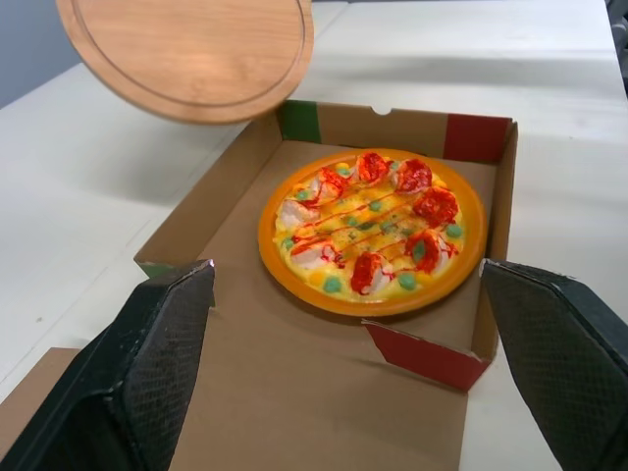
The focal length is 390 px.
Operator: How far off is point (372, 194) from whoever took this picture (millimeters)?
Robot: 312mm.
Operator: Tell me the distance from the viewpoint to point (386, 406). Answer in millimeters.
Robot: 213mm.
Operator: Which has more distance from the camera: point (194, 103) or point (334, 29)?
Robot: Point (334, 29).
